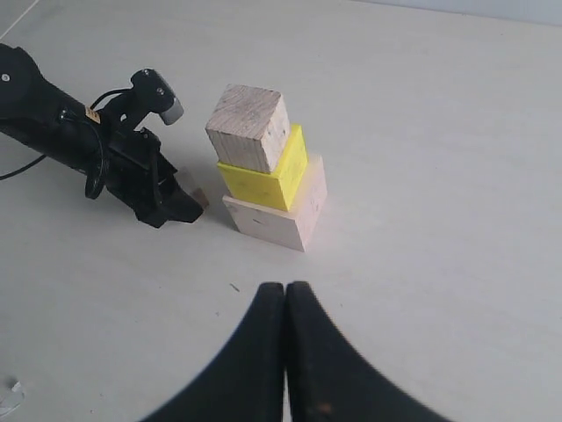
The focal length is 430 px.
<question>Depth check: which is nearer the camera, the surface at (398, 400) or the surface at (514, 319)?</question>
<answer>The surface at (398, 400).</answer>
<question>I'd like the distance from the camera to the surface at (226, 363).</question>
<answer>7.8 cm.</answer>
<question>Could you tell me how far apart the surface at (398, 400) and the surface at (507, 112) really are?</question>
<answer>53.8 cm.</answer>
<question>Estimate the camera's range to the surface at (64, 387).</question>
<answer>44.9 cm.</answer>
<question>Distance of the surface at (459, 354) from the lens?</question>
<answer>39.8 cm.</answer>
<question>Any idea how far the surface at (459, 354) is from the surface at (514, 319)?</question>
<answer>6.1 cm.</answer>
